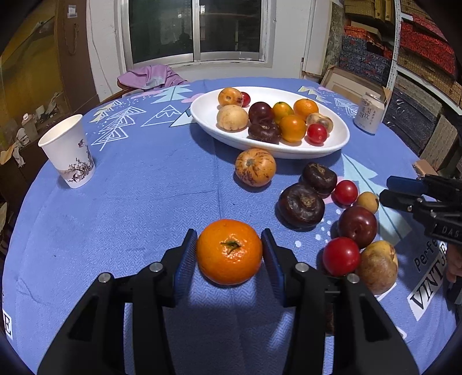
Without touching the camera, which way should the dark plum be moved sideways so that it's centred horizontally in the frame?
a: right
b: left
b
Would the purple garment at 150,76 have to shift to the right or to the left to be centred horizontally in the shot?
a: right
b: left
a
To get the dark plum over to the striped orange fruit at 255,167, would it have to go right or left in the image?
a: left
b: right
a
Taking the white oval plate at 208,115 as the reference, is the orange mandarin closer or farther from the camera's point of view?
a: closer
b: farther
a
Is the purple garment at 150,76 found to the left or right of the orange mandarin in this wrist-cam image?
a: right
b: left
b
The white oval plate at 208,115 doesn't move. Which way, right or left, does the dark plum need to travel in the image to reach it?
a: right
b: left
b
In comparison to the white oval plate at 208,115, how is the purple garment at 150,76 placed relative to the camera: farther or closer?
a: farther
b: closer
a
If the orange mandarin is your reference, is the white oval plate at 208,115 up or down in this image?
a: down
b: up
b
